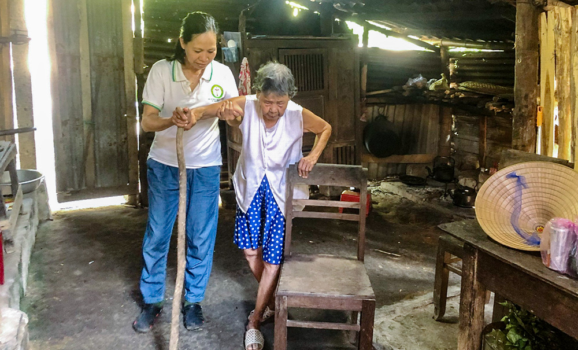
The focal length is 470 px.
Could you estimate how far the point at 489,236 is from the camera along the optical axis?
2.38 meters

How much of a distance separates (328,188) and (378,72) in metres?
2.30

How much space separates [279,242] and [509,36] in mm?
4487

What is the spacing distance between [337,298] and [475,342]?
2.51 ft

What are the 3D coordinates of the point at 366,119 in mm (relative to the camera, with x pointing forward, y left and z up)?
(7973, -1309, 941)

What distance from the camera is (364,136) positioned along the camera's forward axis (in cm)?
794

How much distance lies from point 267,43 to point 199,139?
308cm

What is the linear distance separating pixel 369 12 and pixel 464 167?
9.83 ft

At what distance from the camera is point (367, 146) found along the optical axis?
25.9 ft

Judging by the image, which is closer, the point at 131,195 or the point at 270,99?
the point at 270,99

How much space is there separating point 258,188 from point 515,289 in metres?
1.60

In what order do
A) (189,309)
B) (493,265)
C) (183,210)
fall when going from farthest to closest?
(189,309) > (183,210) > (493,265)

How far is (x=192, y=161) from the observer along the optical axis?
3.20m

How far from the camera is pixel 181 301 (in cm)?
381

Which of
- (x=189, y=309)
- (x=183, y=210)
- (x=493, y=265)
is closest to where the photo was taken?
(x=493, y=265)

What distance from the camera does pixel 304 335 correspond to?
3.42m

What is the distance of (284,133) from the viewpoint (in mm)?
3059

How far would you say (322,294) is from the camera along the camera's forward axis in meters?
2.64

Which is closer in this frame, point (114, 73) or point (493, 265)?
point (493, 265)

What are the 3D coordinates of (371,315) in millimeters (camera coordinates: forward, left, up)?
(2633, -465, -787)

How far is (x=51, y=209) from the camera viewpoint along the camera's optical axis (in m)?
6.30

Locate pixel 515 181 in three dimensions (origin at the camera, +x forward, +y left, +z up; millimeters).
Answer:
(2387, -1149, -32)
